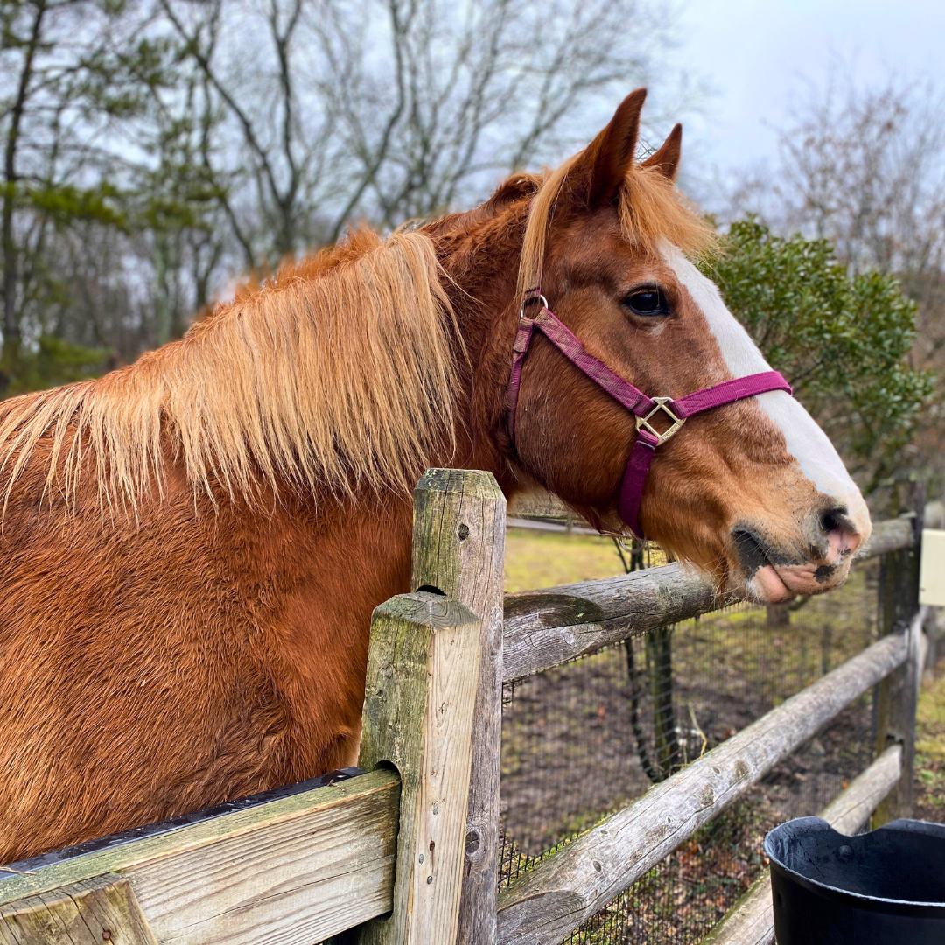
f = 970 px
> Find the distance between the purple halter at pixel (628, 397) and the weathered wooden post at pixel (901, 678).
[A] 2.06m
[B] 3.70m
[A] 2.06m
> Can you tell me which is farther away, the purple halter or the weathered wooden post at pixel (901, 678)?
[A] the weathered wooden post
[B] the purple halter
[A] the weathered wooden post
